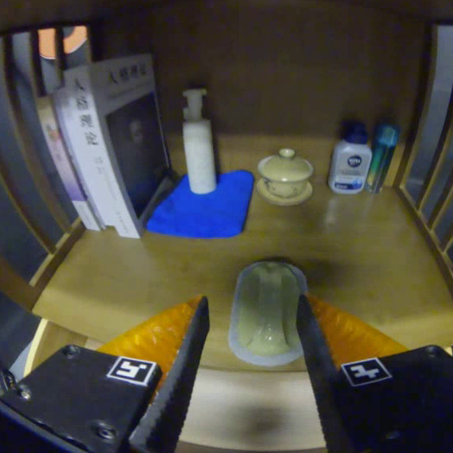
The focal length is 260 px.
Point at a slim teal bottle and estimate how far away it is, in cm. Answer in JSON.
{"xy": [385, 139], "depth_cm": 36.5}
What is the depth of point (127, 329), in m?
0.22
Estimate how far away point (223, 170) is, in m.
0.46
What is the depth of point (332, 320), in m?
0.11
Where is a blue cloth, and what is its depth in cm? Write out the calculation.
Position in the image: (192, 215)
Edge pixels: (159, 204), (248, 204)
Size in the image = 248 - 159 = 89 px
Actual size ≈ 13.3 cm
Distance = focal length * actual size / size in the image = 260 * 13.3 / 89 = 38.9 cm
